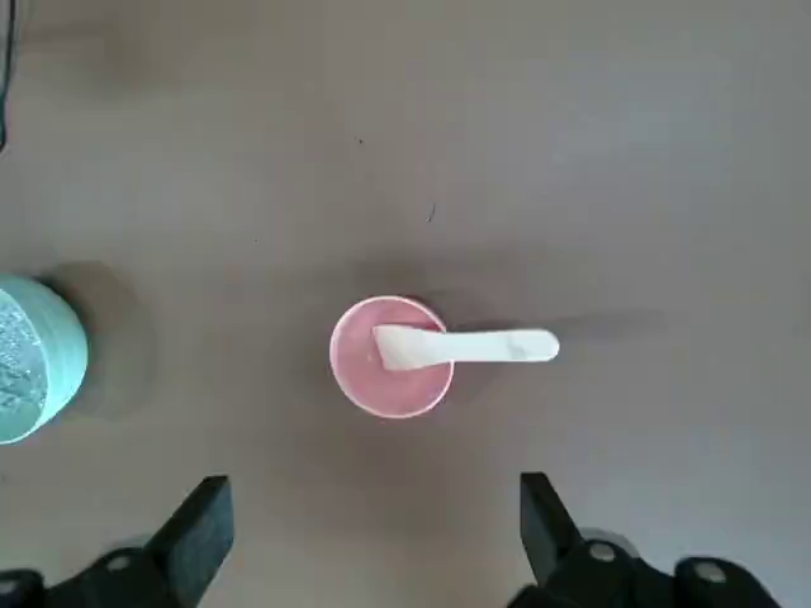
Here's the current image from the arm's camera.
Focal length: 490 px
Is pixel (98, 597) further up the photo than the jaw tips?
no
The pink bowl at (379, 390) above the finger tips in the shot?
yes
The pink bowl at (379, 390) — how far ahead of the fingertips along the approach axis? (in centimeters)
about 32.8 centimeters
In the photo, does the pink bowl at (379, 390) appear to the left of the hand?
yes
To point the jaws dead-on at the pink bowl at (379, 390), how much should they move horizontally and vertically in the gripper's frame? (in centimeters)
left: 2.0 centimeters, down: 6.8 centimeters
